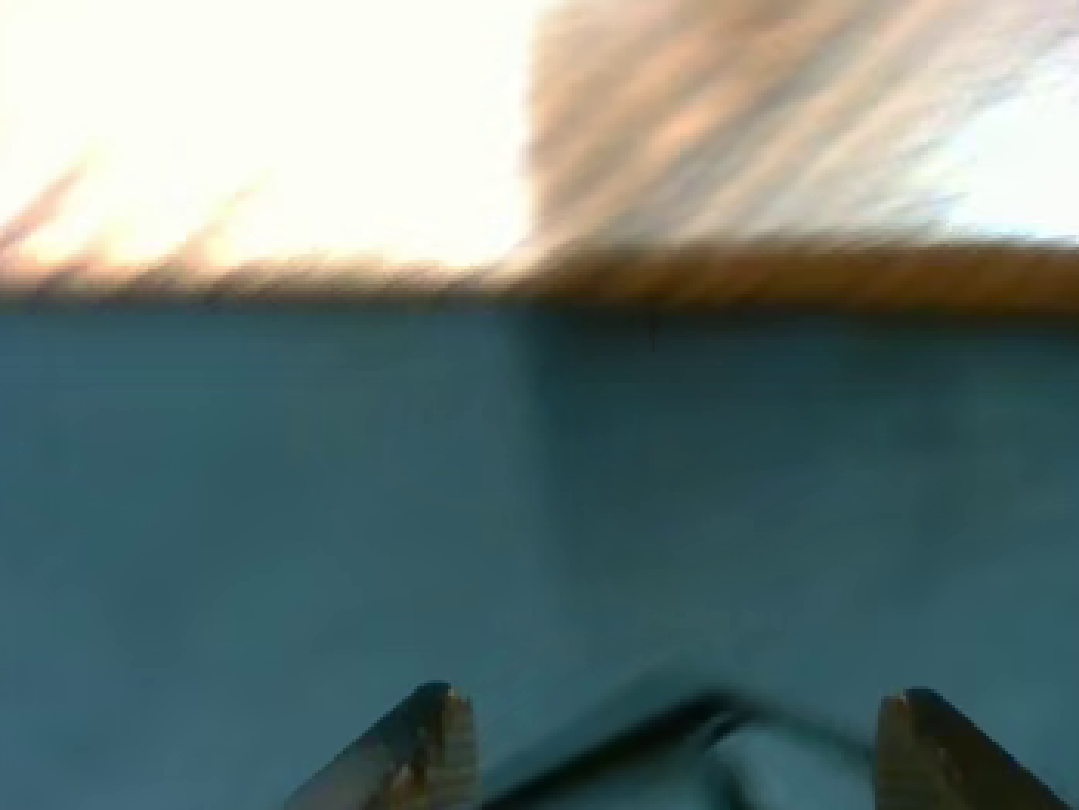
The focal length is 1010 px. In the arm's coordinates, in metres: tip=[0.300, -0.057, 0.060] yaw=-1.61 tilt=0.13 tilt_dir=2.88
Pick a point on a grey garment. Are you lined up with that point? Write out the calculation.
Grey garment: at (106, 542)
Spot straight below the gripper: (687, 360)
Offset right in the image ≈ -0.104 m
Offset up in the image ≈ -0.041 m
Image right, in the arm's axes = (cos(yaw), sin(yaw)) = (cos(-1.61), sin(-1.61)) = (-0.039, -0.999)
Image up, in the arm's axes = (-sin(yaw), cos(yaw)) = (0.999, -0.039)
Move = offset right * image right + offset up * image up = -0.104 * (-0.039, -0.999) + (-0.041) * (0.999, -0.039) = (-0.037, 0.105) m
Goal = tip + move = (0.300, -0.057) + (-0.037, 0.105) = (0.263, 0.048) m
Distance to move = sqrt((-0.037)^2 + 0.105^2) = 0.111 m
Lined up (within 0.02 m)? 0.111 >= 0.02, so no
